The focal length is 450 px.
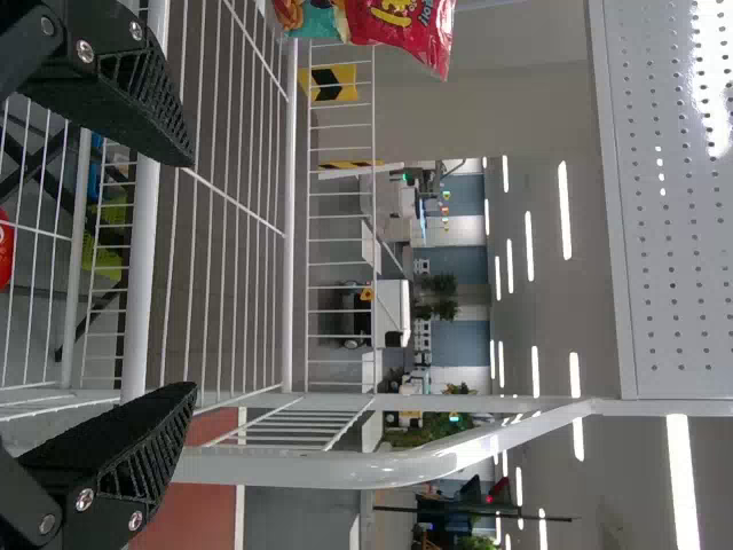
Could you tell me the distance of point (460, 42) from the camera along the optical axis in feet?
5.18

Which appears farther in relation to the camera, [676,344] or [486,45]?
[486,45]

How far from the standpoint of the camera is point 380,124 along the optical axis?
1.92 m

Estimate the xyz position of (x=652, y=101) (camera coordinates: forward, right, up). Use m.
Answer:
(0.474, 0.297, 0.182)

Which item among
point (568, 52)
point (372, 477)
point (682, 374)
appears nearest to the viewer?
point (372, 477)

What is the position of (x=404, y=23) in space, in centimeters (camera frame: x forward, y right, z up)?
(46.7, 3.5, 26.0)

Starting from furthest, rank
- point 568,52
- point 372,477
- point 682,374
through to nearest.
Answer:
1. point 568,52
2. point 682,374
3. point 372,477

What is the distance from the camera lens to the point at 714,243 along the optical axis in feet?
1.47

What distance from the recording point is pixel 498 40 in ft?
5.11

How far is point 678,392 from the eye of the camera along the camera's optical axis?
43.3 centimetres

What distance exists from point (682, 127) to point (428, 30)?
284 millimetres

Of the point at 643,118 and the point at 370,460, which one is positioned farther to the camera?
the point at 643,118

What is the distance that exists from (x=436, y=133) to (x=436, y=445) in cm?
193.3

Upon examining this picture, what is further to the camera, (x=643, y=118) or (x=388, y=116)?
(x=388, y=116)

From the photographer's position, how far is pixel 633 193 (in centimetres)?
46.3

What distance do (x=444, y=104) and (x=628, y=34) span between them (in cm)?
135.4

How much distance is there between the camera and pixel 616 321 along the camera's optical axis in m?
0.45

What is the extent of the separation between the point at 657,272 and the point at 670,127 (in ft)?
0.51

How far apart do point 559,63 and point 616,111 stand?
1.24 metres

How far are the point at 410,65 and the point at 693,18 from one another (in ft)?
4.11

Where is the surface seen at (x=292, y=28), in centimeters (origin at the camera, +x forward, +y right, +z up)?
(48.5, -8.5, 26.5)

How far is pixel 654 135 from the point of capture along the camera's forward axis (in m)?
0.47

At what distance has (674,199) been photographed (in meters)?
0.46
